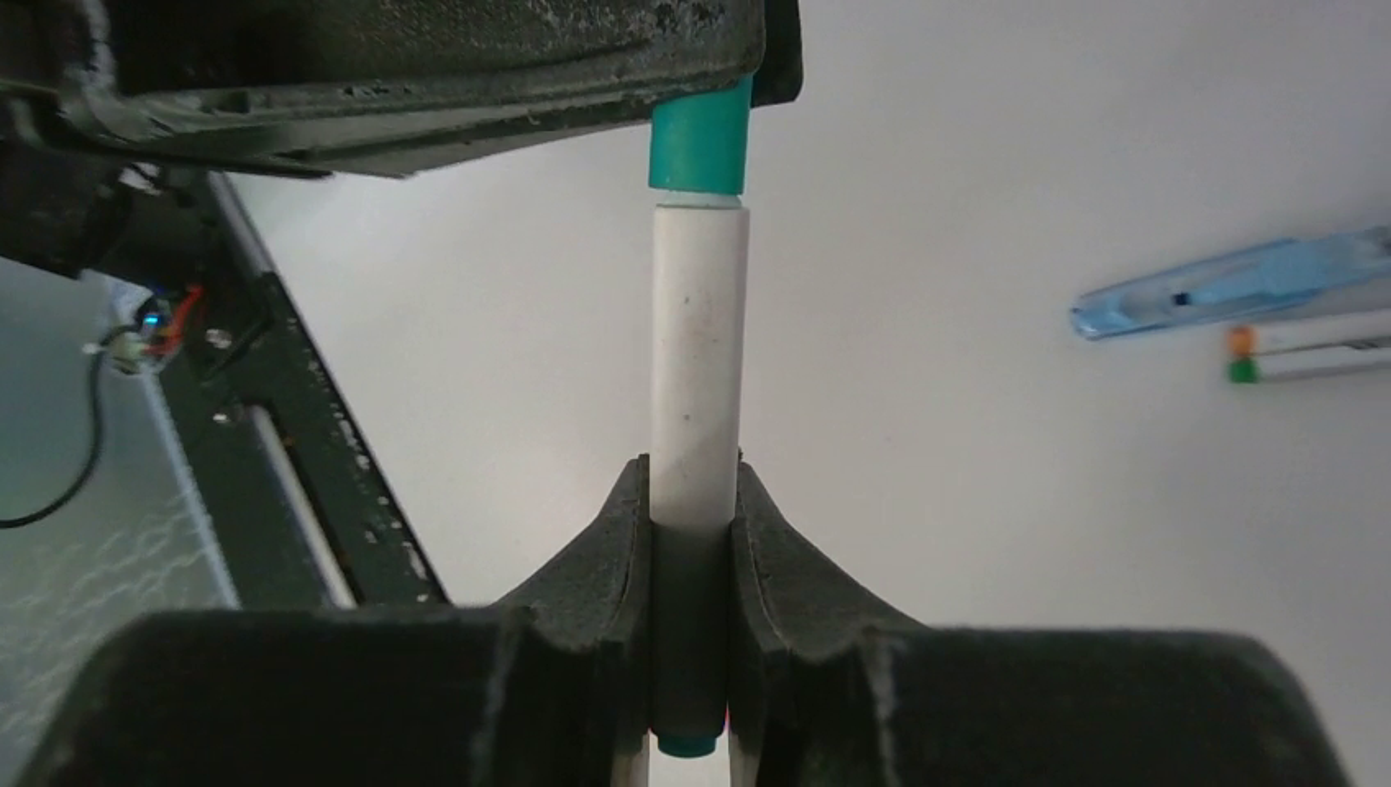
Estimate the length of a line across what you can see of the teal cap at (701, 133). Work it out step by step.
Real size ≈ 1.3 cm
Edges: (653, 130), (746, 136)
Size in pixels = sqrt((746 - 653)^2 + (136 - 130)^2) = 93 px
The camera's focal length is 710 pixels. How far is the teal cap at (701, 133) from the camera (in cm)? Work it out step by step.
Distance = focal length * real size / size in pixels = 710 * 1.3 / 93 = 9.9 cm
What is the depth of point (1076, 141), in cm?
31.9
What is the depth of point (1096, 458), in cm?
28.8
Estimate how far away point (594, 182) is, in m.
0.411
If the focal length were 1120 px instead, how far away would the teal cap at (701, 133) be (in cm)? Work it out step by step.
Distance = focal length * real size / size in pixels = 1120 * 1.3 / 93 = 15.7 cm
